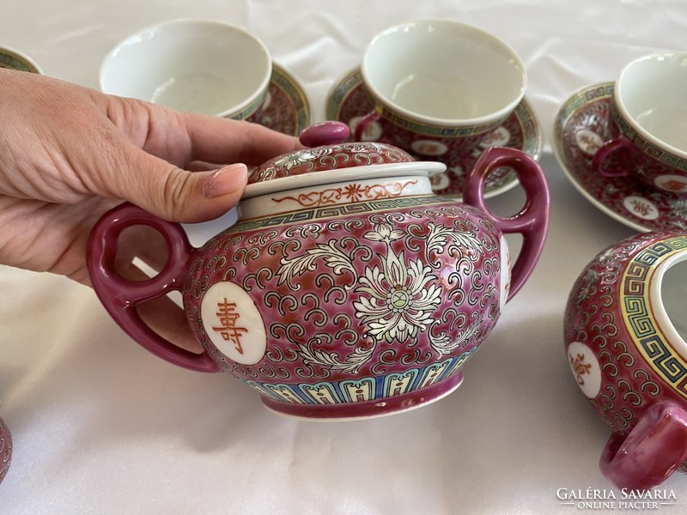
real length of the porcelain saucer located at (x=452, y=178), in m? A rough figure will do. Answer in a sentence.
The actual length of the porcelain saucer located at (x=452, y=178) is close to 0.13 m.
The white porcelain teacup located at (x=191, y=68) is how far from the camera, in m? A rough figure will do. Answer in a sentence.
Relative to the camera, the white porcelain teacup located at (x=191, y=68) sits at a depth of 0.49 m.
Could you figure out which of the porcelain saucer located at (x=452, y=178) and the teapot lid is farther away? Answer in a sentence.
Between the porcelain saucer located at (x=452, y=178) and the teapot lid, the more distant from the lens is the porcelain saucer.
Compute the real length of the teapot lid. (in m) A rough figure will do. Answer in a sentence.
Measured along its longest side, the teapot lid is about 0.07 m.
